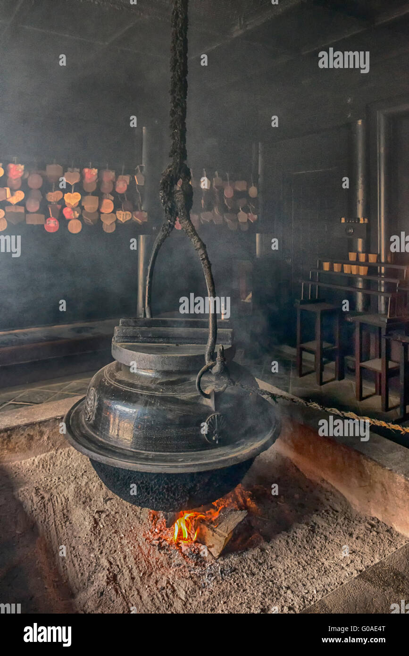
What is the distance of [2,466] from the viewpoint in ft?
11.5

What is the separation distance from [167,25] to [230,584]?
631 centimetres

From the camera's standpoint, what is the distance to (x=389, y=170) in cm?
602

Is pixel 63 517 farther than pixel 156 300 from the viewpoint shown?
No

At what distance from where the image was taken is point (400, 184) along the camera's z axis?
604 cm

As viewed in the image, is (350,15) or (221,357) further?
(350,15)

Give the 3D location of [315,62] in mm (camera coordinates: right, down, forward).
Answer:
(1718, -4094, 7008)

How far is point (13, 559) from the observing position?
2732 millimetres

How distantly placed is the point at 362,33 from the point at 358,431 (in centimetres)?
546

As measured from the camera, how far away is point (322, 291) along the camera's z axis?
745 cm

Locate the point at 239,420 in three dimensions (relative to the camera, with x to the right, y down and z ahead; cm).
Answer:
(19, 49, 242)

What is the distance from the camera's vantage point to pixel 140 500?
2.45m

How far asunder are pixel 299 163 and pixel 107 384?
6400 millimetres

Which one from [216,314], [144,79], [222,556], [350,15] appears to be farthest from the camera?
[144,79]

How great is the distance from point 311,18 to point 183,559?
6.14 m

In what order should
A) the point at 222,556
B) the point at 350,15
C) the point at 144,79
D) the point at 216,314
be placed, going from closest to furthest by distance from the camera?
the point at 216,314, the point at 222,556, the point at 350,15, the point at 144,79

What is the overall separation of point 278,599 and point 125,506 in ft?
3.97

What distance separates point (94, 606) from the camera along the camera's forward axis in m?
2.45

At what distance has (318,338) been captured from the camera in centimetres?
591

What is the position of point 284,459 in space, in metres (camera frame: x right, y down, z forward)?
(0.65, 1.07, 3.68)

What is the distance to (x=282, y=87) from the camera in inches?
308

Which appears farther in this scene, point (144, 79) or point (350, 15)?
point (144, 79)

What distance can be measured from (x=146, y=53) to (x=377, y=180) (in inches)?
155
